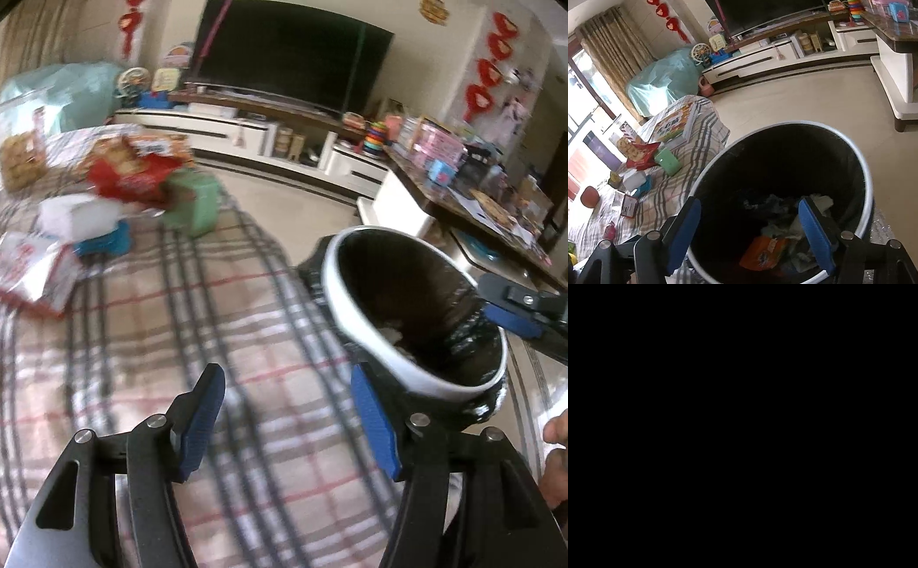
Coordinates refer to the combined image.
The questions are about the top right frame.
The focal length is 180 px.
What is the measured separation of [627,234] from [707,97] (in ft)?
6.64

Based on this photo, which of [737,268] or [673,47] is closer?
[737,268]

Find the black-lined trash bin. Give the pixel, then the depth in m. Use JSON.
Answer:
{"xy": [869, 185], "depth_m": 0.115}

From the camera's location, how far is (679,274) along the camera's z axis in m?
0.16

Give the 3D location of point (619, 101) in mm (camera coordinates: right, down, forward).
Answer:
(-1830, -628, 2193)

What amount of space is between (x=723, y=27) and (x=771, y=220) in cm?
190.7

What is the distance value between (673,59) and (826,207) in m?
2.29

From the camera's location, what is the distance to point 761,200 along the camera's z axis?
0.881ft

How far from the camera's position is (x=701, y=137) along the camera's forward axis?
387mm

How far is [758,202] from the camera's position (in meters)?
0.27

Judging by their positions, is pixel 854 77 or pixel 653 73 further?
pixel 653 73

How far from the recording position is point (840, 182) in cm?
19.7

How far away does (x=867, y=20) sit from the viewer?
0.64 m

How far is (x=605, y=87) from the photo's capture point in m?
2.06

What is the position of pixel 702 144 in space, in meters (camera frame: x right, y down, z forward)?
(-0.082, 0.005, 0.367)

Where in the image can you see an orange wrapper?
(764, 252)

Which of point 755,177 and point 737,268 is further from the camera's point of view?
point 755,177

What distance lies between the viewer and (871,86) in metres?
0.93

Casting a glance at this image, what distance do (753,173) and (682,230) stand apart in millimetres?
186
